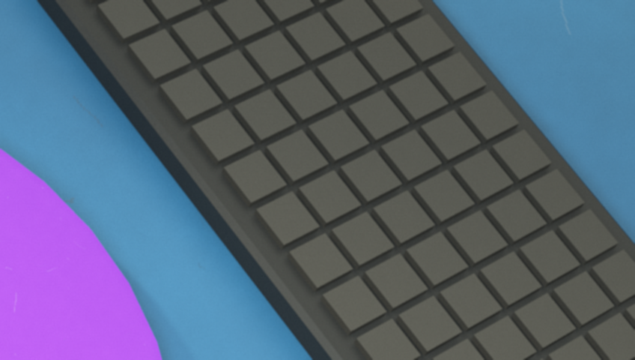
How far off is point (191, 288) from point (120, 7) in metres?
0.11

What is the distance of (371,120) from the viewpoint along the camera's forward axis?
3.048 ft

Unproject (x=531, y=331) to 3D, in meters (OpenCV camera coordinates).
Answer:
(0.073, 0.052, 0.898)

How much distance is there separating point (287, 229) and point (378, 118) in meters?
0.06

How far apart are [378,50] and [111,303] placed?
0.15m

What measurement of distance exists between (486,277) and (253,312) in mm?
82

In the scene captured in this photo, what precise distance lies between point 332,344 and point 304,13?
137 millimetres

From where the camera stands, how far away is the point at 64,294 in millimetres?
855

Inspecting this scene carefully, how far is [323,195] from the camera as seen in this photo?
90.5 centimetres

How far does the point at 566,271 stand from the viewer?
917 mm

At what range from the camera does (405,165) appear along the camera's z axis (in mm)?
922

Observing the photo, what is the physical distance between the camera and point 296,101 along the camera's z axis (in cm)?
92.4

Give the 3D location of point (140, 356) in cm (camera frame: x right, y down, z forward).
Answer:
(-5.7, 5.7, 84.6)

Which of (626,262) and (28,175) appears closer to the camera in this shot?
(28,175)

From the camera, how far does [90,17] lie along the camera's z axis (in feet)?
3.03

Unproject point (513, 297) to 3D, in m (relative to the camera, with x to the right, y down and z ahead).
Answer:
(0.067, 0.040, 0.904)

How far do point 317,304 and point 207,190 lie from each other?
5.5cm

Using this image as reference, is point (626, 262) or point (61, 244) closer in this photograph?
point (61, 244)

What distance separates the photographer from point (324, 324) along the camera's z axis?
0.88 meters

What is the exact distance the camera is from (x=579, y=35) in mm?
1003

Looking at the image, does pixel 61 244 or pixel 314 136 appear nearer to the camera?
pixel 61 244
